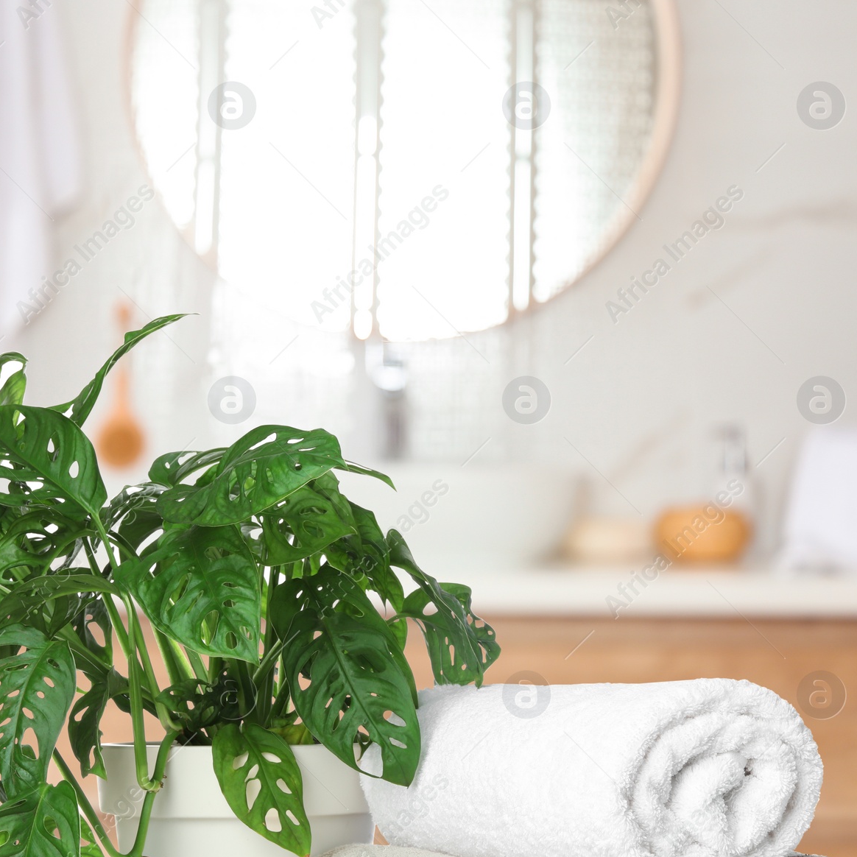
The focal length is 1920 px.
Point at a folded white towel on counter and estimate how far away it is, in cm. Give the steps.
Location: (611, 782)
Opposite edges: (364, 774), (819, 789)
Size in pixels = √((819 - 364)² + (789 - 774)²) = 455 px
Physical size ≈ 21.4 cm
Depth = focal length × physical size / size in pixels = 1920 × 21.4 / 455 = 90.3 cm
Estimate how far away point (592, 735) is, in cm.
90.2
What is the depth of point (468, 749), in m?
0.974
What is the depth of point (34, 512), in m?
1.014
